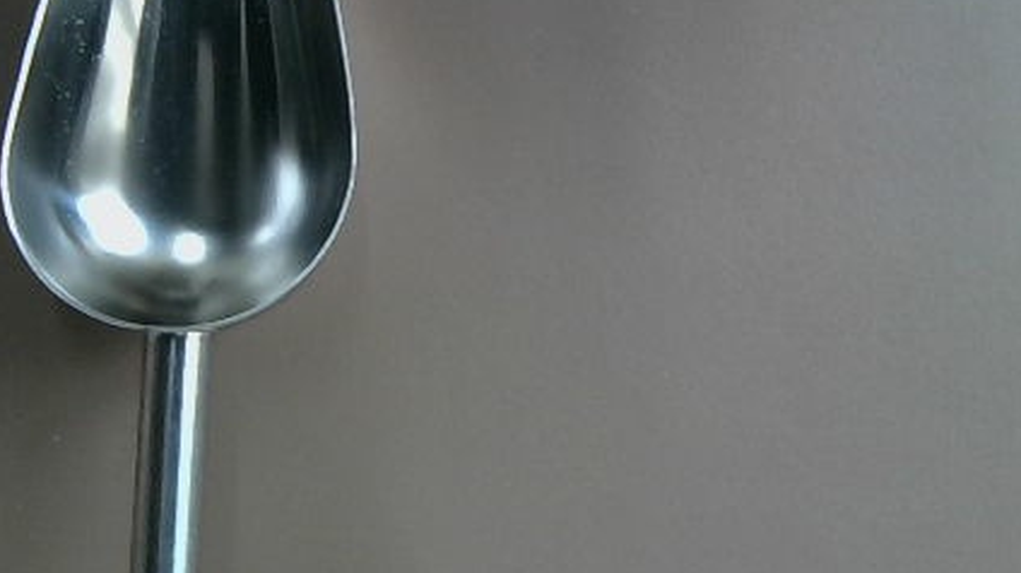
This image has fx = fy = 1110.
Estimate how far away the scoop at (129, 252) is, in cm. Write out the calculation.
True span ≈ 7.7 cm
Opposite edges: (6, 219), (285, 295)
Apparent span = √((285 - 6)² + (295 - 219)²) = 289 px
Distance = focal length · true span / apparent span = 1110 · 7.7 / 289 = 29.6 cm
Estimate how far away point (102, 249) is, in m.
0.309
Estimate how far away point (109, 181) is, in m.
0.315
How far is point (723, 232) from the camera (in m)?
0.344
